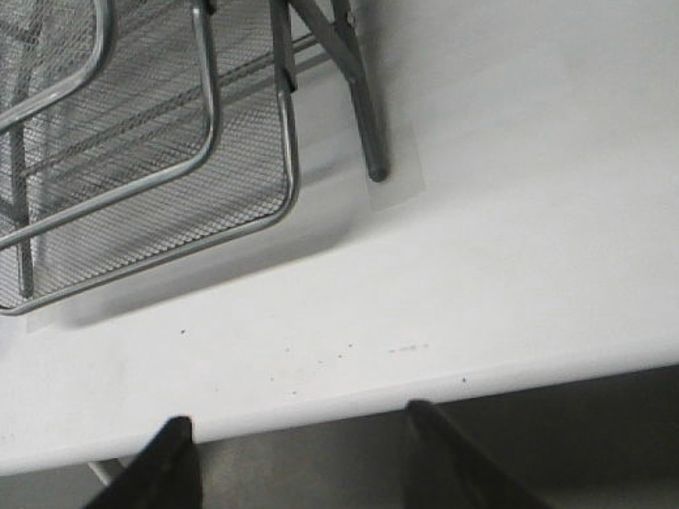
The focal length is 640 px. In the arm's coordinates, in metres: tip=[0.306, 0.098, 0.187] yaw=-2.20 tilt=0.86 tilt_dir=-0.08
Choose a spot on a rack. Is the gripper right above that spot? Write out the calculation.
Rack: at (41, 82)
Where the gripper would land: (675, 502)
Error right in the image ≈ -0.121 m
Error up in the image ≈ 0.142 m
Image right, in the arm's axes = (cos(yaw), sin(yaw)) = (cos(-2.20), sin(-2.20)) = (-0.589, -0.808)
Image up, in the arm's axes = (-sin(yaw), cos(yaw)) = (0.808, -0.589)
Move = error right * image right + error up * image up = -0.121 * (-0.589, -0.808) + 0.142 * (0.808, -0.589) = (0.186, 0.014) m
New position = tip + move = (0.306, 0.098) + (0.186, 0.014) = (0.492, 0.112) m
Length of the move = sqrt(0.186^2 + 0.014^2) = 0.187 m
Lined up (within 0.02 m)? 0.187 >= 0.02, so no
